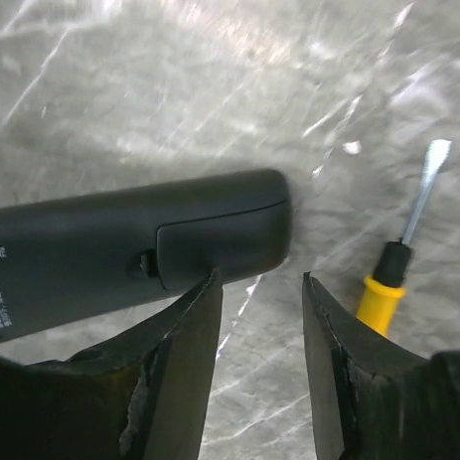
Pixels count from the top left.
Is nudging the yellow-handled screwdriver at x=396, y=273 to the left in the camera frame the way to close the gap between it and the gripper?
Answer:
Yes
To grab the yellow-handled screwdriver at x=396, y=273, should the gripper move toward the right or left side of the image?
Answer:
Right
